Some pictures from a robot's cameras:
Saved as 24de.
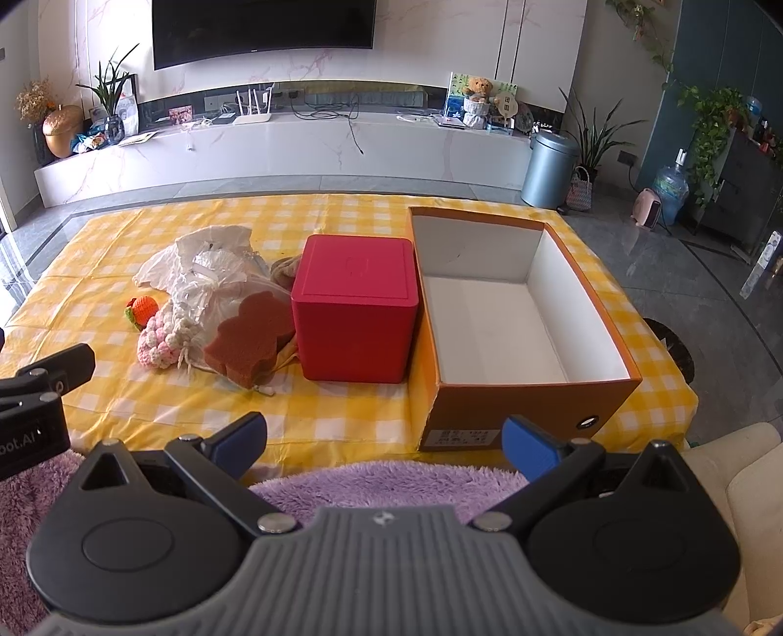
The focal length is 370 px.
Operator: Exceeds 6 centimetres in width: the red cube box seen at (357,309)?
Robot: Yes
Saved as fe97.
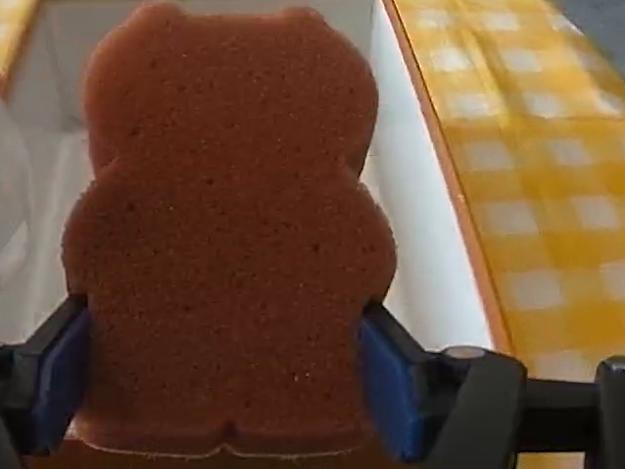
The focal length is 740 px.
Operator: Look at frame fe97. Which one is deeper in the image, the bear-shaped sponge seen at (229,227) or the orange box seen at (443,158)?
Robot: The orange box
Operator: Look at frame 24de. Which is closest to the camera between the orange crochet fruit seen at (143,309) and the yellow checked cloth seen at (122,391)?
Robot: The yellow checked cloth
